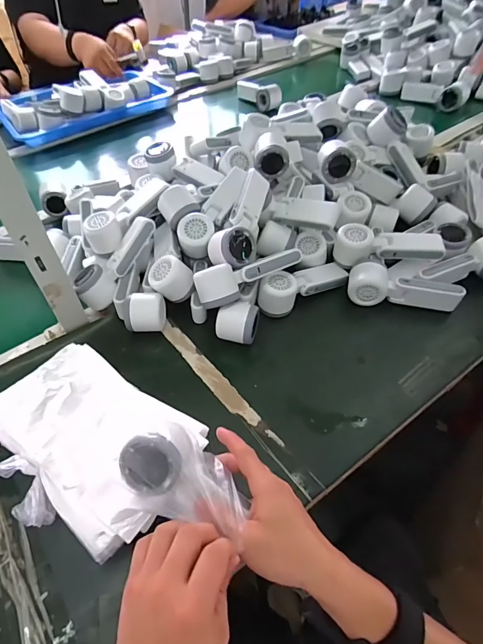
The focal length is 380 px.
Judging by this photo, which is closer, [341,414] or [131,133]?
[341,414]

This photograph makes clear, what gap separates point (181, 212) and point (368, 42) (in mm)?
1161

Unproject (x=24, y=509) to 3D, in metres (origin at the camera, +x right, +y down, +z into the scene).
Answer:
(-0.249, 0.215, 0.404)

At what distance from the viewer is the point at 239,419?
1.634 ft

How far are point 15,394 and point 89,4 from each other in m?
1.663

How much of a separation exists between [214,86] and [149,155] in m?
0.737

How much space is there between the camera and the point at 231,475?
13.80 inches

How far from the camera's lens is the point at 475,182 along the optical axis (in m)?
0.784

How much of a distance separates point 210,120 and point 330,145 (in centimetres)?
75.9

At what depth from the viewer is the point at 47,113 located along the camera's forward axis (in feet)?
3.396

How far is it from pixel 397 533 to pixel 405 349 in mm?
353

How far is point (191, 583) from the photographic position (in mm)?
254

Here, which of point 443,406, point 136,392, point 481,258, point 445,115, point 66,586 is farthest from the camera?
point 443,406

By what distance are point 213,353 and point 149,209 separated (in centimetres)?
26.9

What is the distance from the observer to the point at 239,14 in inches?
65.19

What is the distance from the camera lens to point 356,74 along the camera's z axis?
4.190 ft

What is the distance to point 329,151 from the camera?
0.711 m

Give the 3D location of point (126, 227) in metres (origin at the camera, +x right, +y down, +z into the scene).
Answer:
(-0.191, -0.153, 0.626)

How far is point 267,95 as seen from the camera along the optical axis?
110.5 centimetres

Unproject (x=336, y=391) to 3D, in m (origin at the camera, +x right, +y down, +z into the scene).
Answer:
(0.129, 0.098, 0.533)

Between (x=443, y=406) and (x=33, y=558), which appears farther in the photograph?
(x=443, y=406)

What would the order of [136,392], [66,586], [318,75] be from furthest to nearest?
[318,75]
[136,392]
[66,586]
